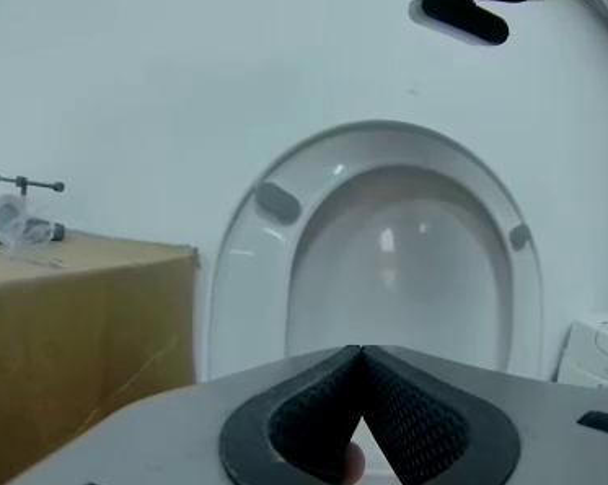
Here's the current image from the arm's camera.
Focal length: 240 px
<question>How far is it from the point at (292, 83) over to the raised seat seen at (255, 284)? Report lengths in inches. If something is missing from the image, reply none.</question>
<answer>About 16.5 in, straight-line.</answer>
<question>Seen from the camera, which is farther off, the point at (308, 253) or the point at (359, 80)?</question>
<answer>The farther one is the point at (359, 80).</answer>
